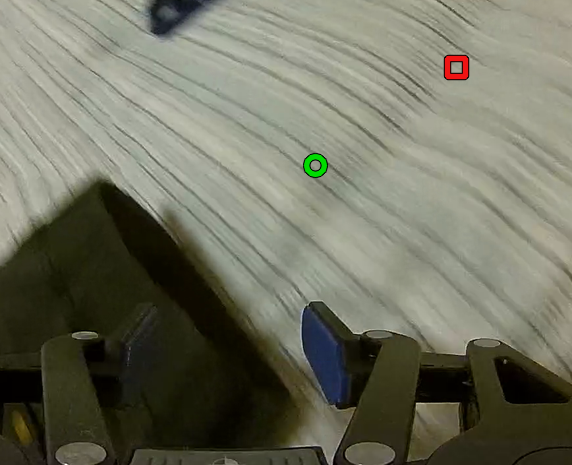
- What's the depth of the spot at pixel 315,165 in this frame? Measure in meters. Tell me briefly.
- 0.278 meters from the camera.
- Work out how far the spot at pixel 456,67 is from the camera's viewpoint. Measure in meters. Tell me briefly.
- It's about 0.262 meters away.
